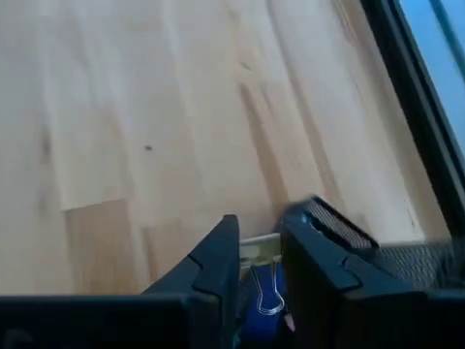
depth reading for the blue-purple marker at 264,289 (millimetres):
205
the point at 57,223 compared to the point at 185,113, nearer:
point at 57,223
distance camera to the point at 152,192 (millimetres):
214
